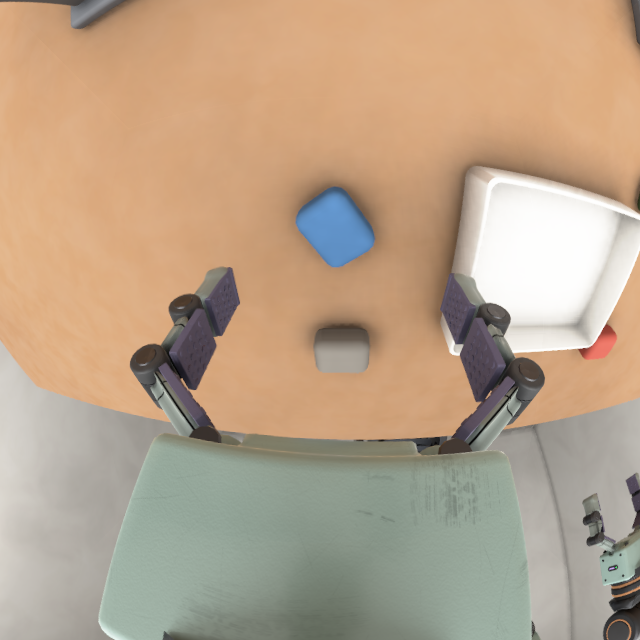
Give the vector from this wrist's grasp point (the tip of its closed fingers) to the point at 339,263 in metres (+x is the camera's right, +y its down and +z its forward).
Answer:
(0.002, -0.017, 0.027)

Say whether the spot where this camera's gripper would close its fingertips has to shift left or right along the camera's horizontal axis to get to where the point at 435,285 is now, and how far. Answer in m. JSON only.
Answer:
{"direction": "right", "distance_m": 0.076}

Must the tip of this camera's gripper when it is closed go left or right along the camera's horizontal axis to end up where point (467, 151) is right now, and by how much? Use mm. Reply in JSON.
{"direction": "right", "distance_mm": 79}

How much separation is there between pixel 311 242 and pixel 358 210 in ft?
0.109

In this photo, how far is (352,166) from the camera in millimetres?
150

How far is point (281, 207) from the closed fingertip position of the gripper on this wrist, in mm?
72

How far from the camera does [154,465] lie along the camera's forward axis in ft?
0.148

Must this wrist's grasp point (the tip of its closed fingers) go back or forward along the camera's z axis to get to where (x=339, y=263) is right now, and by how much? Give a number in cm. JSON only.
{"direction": "forward", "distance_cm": 2.7}

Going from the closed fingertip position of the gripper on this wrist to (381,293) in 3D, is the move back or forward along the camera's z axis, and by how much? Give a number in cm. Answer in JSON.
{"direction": "forward", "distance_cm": 6.8}

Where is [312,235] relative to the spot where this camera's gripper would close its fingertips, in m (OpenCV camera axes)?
(-0.014, -0.031, 0.016)

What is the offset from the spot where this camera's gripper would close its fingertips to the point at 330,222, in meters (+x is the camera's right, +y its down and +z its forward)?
(-0.004, -0.036, 0.010)

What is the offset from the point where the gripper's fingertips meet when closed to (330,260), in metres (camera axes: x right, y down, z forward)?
(-0.004, -0.018, 0.026)

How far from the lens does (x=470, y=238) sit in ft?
0.481

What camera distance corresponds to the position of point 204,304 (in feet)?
0.381

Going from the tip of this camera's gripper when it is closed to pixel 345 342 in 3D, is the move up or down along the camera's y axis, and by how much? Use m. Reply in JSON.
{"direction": "down", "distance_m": 0.034}

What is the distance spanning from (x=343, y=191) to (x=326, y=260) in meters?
0.042

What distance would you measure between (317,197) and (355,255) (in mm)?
40

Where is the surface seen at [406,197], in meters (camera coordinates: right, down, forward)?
(0.053, -0.076, 0.159)

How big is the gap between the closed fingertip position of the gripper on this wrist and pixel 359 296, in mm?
74

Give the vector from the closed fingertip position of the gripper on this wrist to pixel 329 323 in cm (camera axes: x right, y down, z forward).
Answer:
(-0.2, 2.0, 9.1)
